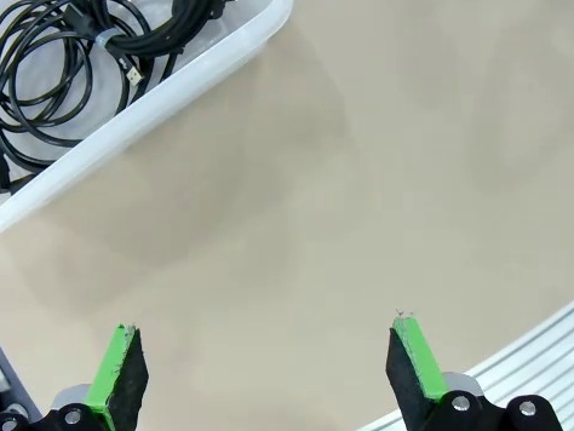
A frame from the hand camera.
I need to know: is the spot at [331, 280] over 30 centimetres from the camera? (Y/N) -> Y
Can you tell if the spot at [526, 302] is more than 20 centimetres away from the camera? (Y/N) -> Y
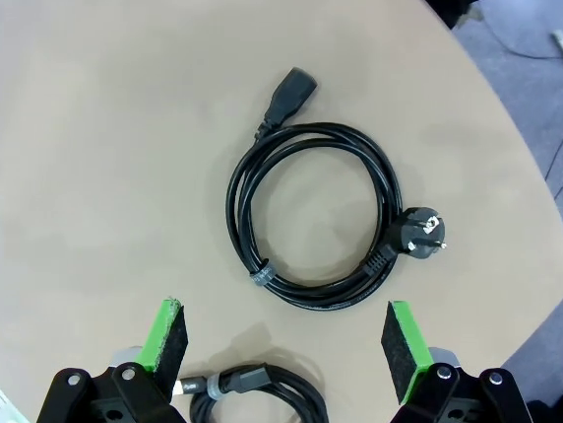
I need to know: is the spot at [348, 398] over 16 centimetres from the camera? (Y/N) -> Y
Can you tell if the spot at [152, 318] is more than 14 centimetres away from the camera? (Y/N) -> Y
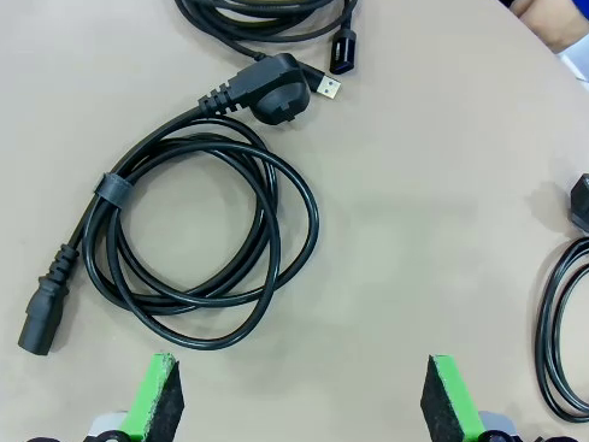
I need to know: is the spot at [557, 184] over 10 centimetres from the camera? (Y/N) -> Y
Can you tell if the spot at [57, 129] is more than 10 centimetres away from the camera? (Y/N) -> Y
